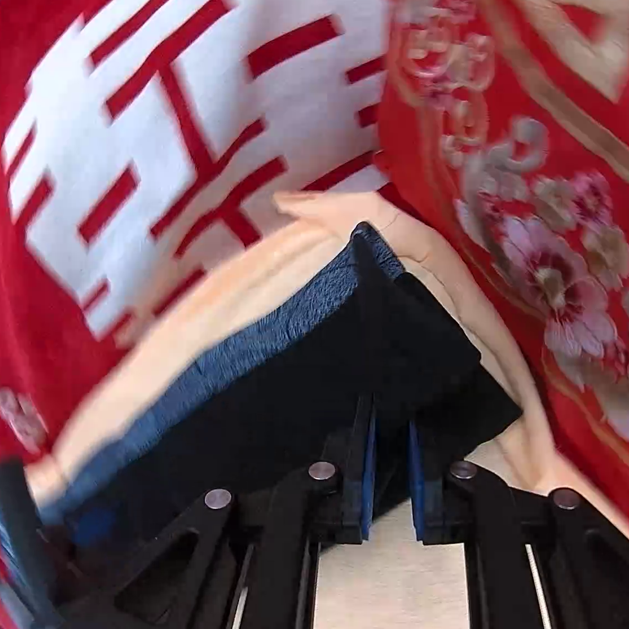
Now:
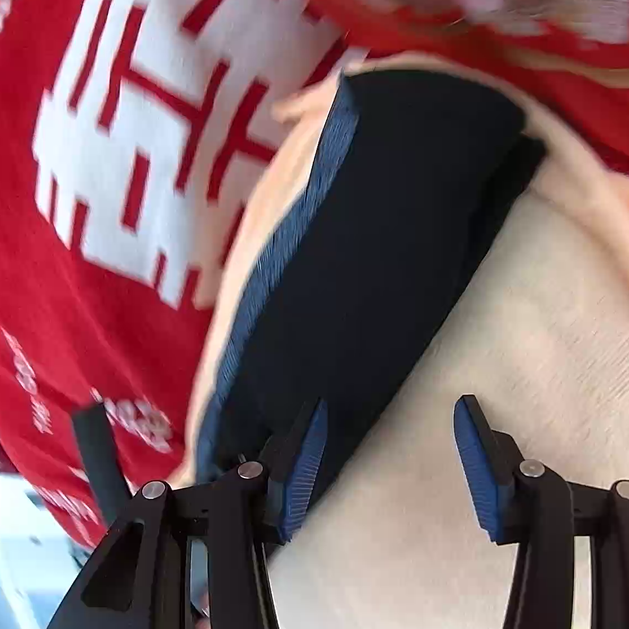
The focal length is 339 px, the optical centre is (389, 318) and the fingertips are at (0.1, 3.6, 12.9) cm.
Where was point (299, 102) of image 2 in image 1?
[300, 203]
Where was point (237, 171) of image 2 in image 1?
[211, 236]
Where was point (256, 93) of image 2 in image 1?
[269, 171]
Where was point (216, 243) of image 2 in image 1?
[160, 295]
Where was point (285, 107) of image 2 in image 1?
[286, 200]
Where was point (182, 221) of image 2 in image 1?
[140, 265]
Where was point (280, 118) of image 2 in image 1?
[279, 208]
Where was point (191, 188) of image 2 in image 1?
[165, 239]
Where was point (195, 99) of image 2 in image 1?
[215, 149]
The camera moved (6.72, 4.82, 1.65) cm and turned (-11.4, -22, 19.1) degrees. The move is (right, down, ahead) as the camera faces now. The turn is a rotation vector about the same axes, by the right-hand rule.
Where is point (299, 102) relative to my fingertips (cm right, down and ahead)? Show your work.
In image 1: (300, 203)
Lens distortion: too large to triangulate
Depth: about 23.3 cm
Right of the camera: about -7.5 cm
Down from the camera: about -17.9 cm
Offset = (right, down, depth) - fingertips = (-7.5, -17.9, 23.3) - (0.1, 3.6, 12.9) = (-7.6, -21.5, 10.4) cm
Is that point where the fingertips would close? no
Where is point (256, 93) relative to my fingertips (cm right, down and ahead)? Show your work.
In image 1: (269, 171)
Lens distortion: too large to triangulate
Depth: about 22.0 cm
Right of the camera: about -11.1 cm
Down from the camera: about -18.7 cm
Offset = (right, down, depth) - fingertips = (-11.1, -18.7, 22.0) - (0.1, 3.6, 12.9) = (-11.2, -22.3, 9.1) cm
Is that point where the fingertips would close? no
